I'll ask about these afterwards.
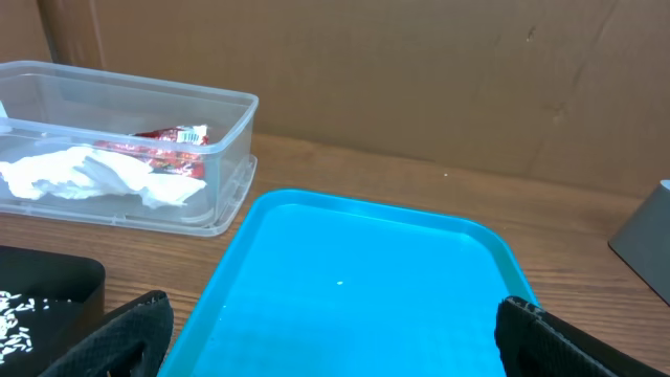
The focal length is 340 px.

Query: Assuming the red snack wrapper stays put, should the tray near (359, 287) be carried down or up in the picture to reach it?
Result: up
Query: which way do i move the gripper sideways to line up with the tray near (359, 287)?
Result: right
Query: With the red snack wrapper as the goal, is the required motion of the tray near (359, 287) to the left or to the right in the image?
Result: left
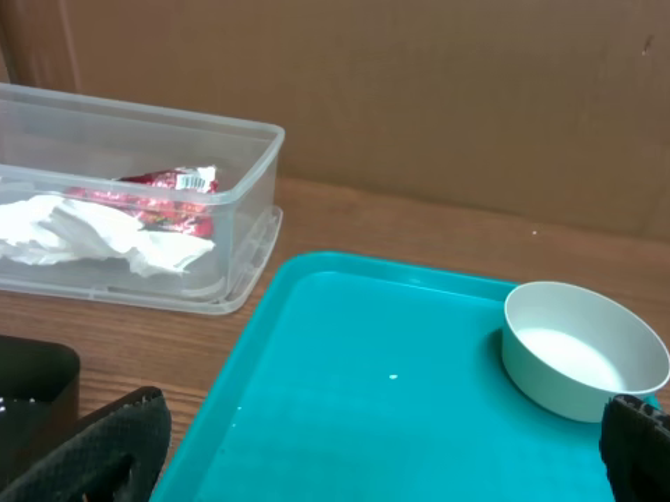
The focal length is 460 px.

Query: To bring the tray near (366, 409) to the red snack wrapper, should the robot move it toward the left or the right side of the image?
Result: left
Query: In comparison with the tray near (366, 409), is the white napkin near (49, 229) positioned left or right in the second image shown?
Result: left
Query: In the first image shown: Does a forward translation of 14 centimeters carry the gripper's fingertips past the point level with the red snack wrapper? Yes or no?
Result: no
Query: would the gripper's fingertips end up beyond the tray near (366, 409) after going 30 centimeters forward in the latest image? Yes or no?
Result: yes
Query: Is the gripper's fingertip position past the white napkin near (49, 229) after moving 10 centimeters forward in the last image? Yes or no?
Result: no
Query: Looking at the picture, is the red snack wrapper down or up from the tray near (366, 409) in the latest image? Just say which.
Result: up
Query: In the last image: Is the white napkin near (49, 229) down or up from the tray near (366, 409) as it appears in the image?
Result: up
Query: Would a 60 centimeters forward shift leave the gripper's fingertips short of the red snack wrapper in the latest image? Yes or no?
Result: no
